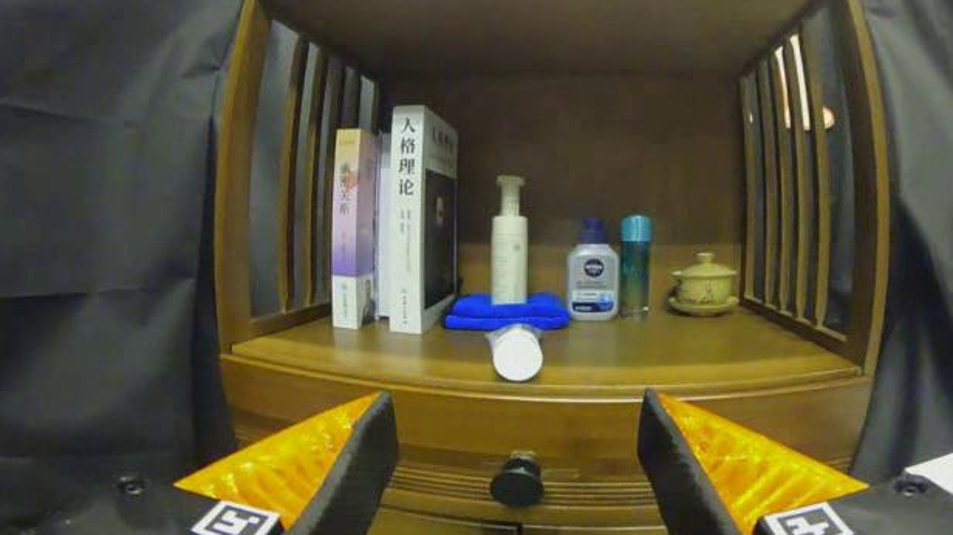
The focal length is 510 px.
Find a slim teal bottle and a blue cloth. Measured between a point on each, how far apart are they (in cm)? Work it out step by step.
Slim teal bottle: at (633, 291), depth ~ 59.0 cm
Blue cloth: at (475, 314), depth ~ 52.9 cm
Offset across the image ~ 18.2 cm
Depth offset = 59.0 - 52.9 = 6.1 cm
Total distance = sqrt(offset across the image**2 + depth offset**2) = sqrt(18.2**2 + 6.1**2) = 19.2 cm
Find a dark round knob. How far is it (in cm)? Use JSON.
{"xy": [515, 484], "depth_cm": 30.1}
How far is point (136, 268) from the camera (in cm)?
69.3
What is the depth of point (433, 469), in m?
0.34
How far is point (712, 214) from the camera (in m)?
0.68
